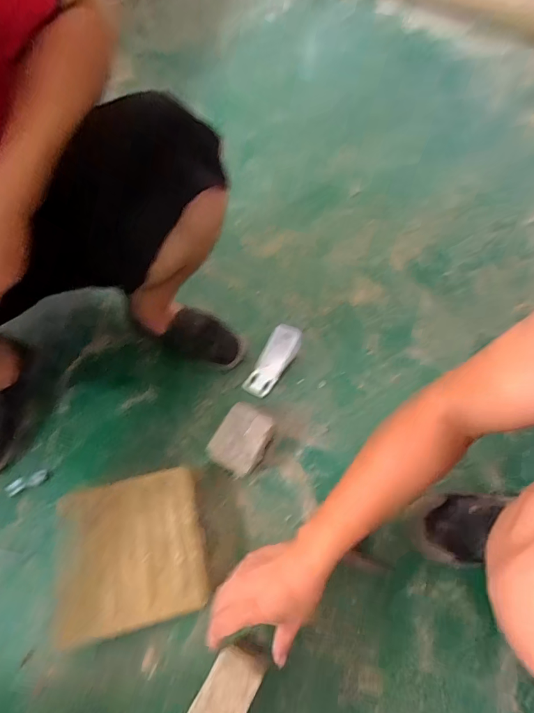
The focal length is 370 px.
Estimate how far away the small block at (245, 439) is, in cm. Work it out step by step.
Edges: (263, 409), (224, 469)
Actual size ≈ 12.2 cm
Apparent size = sqrt((263 - 224)^2 + (469 - 409)^2) = 72 px
Depth = focal length * actual size / apparent size = 370 * 12.2 / 72 = 62.7 cm
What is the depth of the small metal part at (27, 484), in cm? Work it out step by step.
Edges: (5, 492), (50, 472)
Actual size ≈ 8.0 cm
Apparent size = sqrt((50 - 5)^2 + (492 - 472)^2) = 49 px
Depth = focal length * actual size / apparent size = 370 * 8.0 / 49 = 60.4 cm
